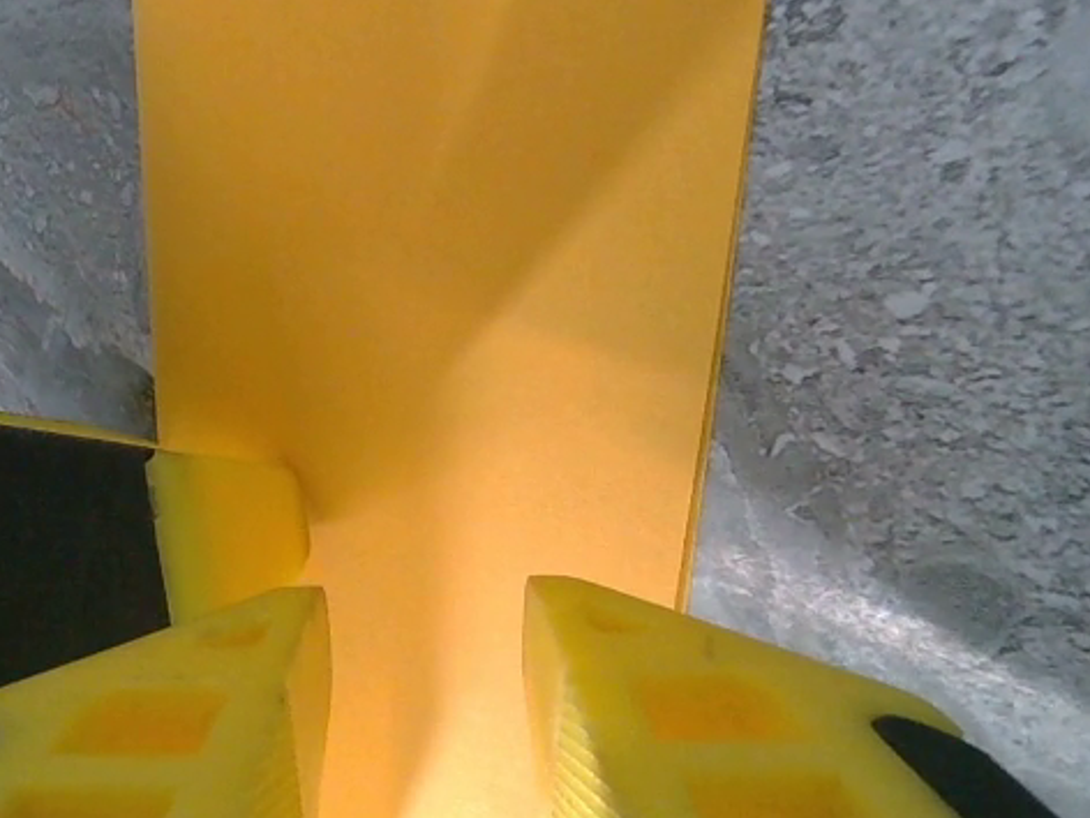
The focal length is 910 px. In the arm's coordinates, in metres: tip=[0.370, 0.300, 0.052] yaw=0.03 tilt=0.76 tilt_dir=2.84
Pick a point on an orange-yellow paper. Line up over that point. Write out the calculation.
Orange-yellow paper: pixel (449, 10)
Going straight down, the gripper lands at: (598, 510)
Error right in the picture ≈ -0.022 m
Error up in the picture ≈ 0.064 m
Picture right, in the arm's axes = (cos(yaw), sin(yaw)) = (cos(0.03), sin(0.03)) = (1.000, 0.030)
Picture up, in the arm's axes = (-sin(yaw), cos(yaw)) = (-0.030, 1.000)
Move = error right · picture right + error up · picture up = -0.022 · (1.000, 0.030) + 0.064 · (-0.030, 1.000) = (-0.024, 0.063) m
Goal = tip + move = (0.370, 0.300) + (-0.024, 0.063) = (0.346, 0.363) m
Length of the move = √((-0.024)² + 0.063²) = 0.067 m
Lined up before moving (within 0.02 m)? 0.067 ≥ 0.02, so no
